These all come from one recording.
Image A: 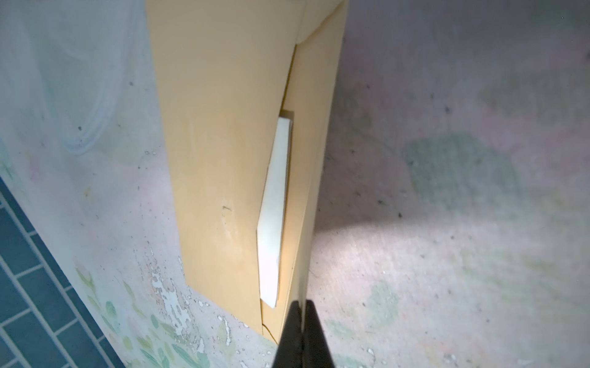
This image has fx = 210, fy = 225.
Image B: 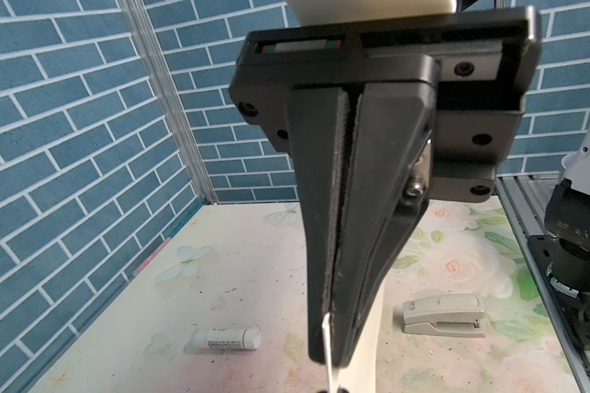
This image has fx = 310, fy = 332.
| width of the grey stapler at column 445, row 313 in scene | 5.2 cm |
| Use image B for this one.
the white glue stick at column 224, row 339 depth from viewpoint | 44.6 cm |
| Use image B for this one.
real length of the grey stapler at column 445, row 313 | 10.1 cm |
